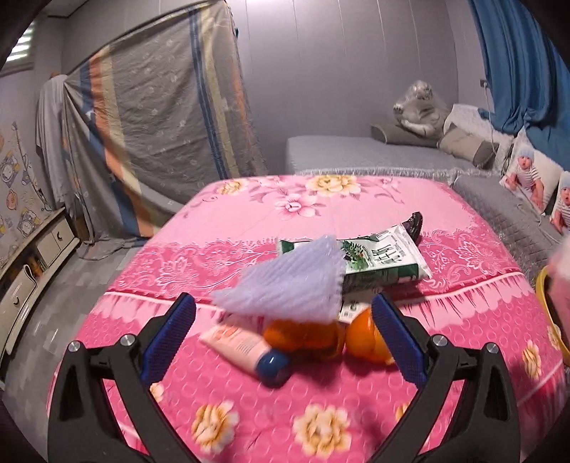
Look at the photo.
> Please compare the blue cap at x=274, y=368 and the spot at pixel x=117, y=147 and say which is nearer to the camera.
It's the blue cap at x=274, y=368.
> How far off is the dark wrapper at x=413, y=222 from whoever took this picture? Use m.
Roughly 0.297 m.
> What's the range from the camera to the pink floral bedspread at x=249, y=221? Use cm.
It's roughly 41.0 cm from the lens.
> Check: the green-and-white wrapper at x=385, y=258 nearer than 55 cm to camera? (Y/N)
Y
